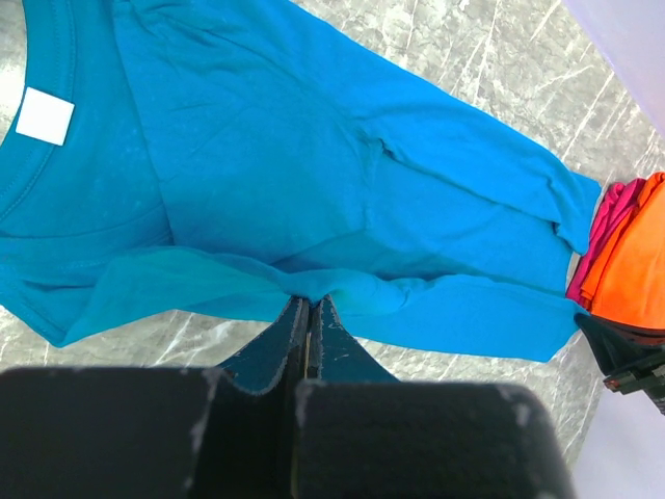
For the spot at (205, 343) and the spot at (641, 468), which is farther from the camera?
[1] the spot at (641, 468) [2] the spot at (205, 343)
[1]
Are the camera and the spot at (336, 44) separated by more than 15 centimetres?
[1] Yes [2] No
[1]
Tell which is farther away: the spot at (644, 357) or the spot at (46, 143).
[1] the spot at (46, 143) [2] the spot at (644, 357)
[2]
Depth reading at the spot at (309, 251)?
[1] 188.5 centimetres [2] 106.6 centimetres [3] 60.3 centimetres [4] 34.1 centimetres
[4]
